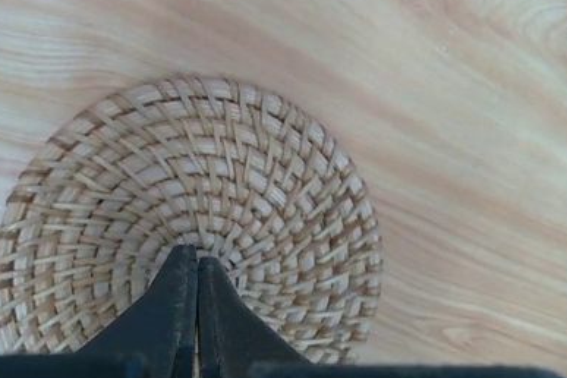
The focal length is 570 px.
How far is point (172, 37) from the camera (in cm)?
15.3
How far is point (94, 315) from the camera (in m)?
0.152
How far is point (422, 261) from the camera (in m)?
0.171
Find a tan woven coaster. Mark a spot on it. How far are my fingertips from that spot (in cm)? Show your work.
Where the fingertips would meet: pixel (196, 265), depth ~ 14.9 cm
Tan woven coaster: pixel (214, 166), depth ~ 15.3 cm
Ahead = object depth - fingertip depth = 15.3 - 14.9 = 0.4 cm
Right of the fingertips ~ 0.5 cm
Down from the fingertips ~ -2.6 cm
Distance = sqrt(ahead**2 + right**2 + down**2) = sqrt(0.4**2 + 0.5**2 + (-2.6)**2) = 2.7 cm
